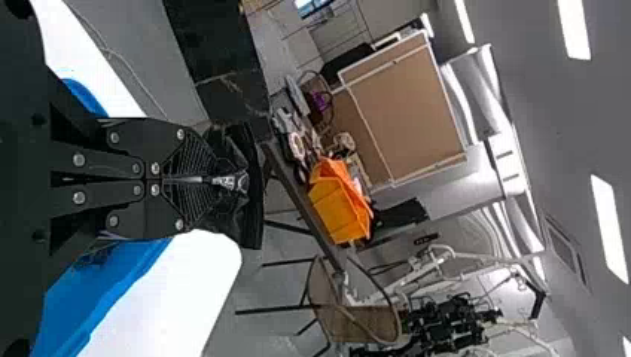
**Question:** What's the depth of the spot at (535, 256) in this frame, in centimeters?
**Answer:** The spot at (535, 256) sits about 462.6 centimeters away.

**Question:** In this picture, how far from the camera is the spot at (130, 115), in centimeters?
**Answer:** About 55.7 centimeters from the camera.

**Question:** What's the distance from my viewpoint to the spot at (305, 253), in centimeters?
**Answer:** Approximately 295.2 centimeters.

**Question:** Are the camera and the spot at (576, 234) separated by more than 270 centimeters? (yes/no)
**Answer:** Yes

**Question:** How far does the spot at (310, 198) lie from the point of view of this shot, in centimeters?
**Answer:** 135.3 centimeters, roughly.

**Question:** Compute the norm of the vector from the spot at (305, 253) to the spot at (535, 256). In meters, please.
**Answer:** Best guess: 3.670 meters.

